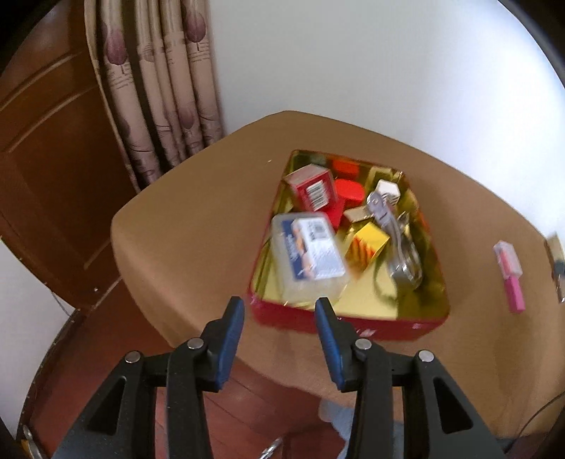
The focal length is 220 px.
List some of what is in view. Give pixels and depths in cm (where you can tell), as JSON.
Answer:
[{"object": "tin", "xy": [376, 307], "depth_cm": 20.1}, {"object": "clear plastic box", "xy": [307, 258]}, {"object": "red carton", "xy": [313, 187], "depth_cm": 24.3}, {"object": "brown table", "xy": [184, 226], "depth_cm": 27.9}, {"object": "brown door", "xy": [46, 159]}]

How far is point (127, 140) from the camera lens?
52.8 cm

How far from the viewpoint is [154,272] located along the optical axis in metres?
0.235

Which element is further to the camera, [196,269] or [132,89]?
[132,89]

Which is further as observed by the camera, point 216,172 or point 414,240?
point 216,172

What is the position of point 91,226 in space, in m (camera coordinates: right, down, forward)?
(-0.723, -0.064, 0.612)

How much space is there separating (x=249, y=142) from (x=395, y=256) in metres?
0.368

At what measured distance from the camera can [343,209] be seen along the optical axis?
0.271m

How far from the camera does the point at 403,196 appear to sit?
26.6cm

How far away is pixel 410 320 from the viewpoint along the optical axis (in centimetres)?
14.5

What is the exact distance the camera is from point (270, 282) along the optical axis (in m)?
0.220

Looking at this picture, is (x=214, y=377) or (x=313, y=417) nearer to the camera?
(x=214, y=377)

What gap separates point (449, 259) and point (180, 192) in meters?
0.425

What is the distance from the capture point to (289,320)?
17.5 centimetres

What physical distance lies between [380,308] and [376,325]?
5.1 centimetres

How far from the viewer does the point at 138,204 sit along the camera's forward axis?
1.033 ft

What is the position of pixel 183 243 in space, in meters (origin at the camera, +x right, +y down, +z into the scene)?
(-0.121, 0.001, 0.261)

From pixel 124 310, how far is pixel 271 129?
966 mm
